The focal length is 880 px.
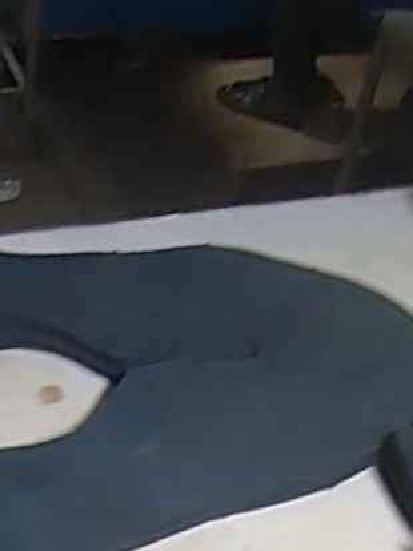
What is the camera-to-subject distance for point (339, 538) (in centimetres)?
42.0

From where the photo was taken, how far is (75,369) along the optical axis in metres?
0.47

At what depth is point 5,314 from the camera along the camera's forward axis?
18.38 inches

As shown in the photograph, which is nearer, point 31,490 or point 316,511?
point 31,490

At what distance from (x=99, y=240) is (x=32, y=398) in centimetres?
15.1

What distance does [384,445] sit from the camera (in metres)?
0.45

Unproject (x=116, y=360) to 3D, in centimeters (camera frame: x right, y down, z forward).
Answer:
(-4.8, 4.5, 46.9)

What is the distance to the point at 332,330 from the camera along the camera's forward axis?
0.51m

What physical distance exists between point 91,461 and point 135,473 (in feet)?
0.07

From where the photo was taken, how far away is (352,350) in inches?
19.82

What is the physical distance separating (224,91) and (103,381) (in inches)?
79.63

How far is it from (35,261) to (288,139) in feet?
6.52

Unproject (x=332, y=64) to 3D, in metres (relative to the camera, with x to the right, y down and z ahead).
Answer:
(0.338, -0.576, 2.460)

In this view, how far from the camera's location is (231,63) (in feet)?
8.18

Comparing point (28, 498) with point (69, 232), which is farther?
point (69, 232)

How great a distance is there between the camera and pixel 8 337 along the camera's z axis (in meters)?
0.47

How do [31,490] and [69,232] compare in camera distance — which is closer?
[31,490]

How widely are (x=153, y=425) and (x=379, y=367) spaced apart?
138mm

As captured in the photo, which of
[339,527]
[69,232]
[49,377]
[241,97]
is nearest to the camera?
[339,527]

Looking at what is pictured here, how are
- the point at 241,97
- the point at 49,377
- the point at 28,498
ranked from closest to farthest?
the point at 28,498, the point at 49,377, the point at 241,97

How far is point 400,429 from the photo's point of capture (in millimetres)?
463

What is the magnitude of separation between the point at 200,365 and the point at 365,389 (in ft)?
0.29

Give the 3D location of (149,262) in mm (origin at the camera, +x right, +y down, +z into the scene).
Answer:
(-34, -8, 529)
